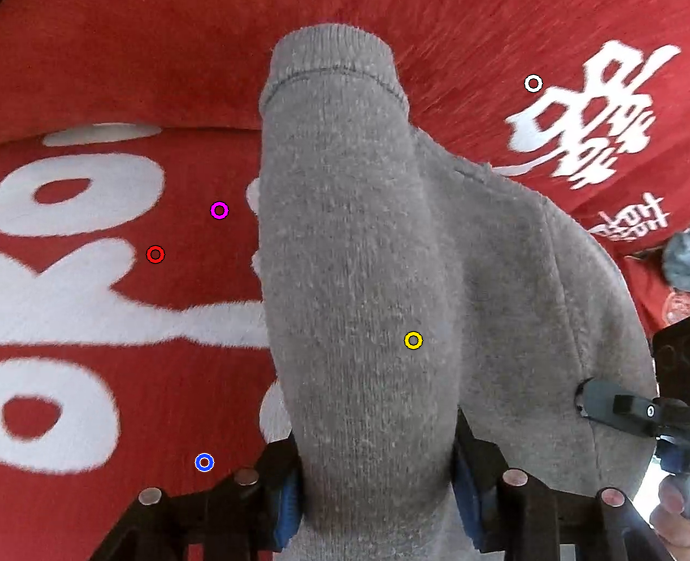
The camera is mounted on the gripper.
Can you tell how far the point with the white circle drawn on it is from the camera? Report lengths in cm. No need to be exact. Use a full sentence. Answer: In camera coordinates, the point with the white circle drawn on it has a depth of 16 centimeters.
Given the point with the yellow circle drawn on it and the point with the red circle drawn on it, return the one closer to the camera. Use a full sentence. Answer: From the camera's viewpoint, the closer of the point with the yellow circle drawn on it and the point with the red circle drawn on it is the point with the yellow circle drawn on it.
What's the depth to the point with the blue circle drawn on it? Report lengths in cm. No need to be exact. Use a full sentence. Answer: The point with the blue circle drawn on it appears at a camera distance of 14 centimeters.
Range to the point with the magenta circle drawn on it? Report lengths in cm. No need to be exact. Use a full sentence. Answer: The camera is separated from the point with the magenta circle drawn on it by 19 centimeters.
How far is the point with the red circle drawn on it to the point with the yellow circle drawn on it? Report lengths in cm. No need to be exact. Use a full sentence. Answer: The point with the red circle drawn on it and the point with the yellow circle drawn on it sit about 16 centimeters from each other.
